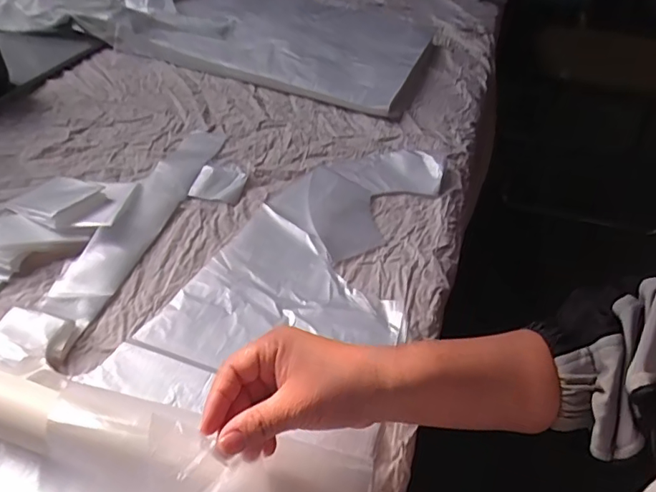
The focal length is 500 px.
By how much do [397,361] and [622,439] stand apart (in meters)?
0.147

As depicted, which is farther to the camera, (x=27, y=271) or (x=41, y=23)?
(x=41, y=23)

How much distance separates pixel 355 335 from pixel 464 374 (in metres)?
0.140

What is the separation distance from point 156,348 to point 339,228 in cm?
22.1

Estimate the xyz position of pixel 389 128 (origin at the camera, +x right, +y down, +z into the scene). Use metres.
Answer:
(0.085, -0.162, 0.688)

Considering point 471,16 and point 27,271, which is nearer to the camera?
point 27,271

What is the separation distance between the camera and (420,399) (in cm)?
31.0

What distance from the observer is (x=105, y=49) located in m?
0.789

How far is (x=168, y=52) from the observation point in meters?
0.773

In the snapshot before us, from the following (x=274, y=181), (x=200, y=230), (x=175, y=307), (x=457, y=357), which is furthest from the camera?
(x=274, y=181)

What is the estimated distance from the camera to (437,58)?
0.859 metres

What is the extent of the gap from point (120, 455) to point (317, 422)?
0.446 feet

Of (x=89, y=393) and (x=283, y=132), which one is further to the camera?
(x=283, y=132)

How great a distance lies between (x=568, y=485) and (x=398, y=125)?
47.2cm

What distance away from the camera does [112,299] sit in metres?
0.449

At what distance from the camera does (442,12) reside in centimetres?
103.3

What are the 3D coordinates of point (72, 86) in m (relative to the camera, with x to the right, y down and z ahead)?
(-0.359, -0.224, 0.700)

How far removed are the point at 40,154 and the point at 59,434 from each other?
38.8cm

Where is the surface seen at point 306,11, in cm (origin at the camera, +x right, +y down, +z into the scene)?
(-4.1, -44.2, 94.1)

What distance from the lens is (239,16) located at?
34.47 inches

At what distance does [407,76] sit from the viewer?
2.508 ft

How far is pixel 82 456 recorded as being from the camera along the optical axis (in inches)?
12.57

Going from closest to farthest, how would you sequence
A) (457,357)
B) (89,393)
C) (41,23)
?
(457,357)
(89,393)
(41,23)
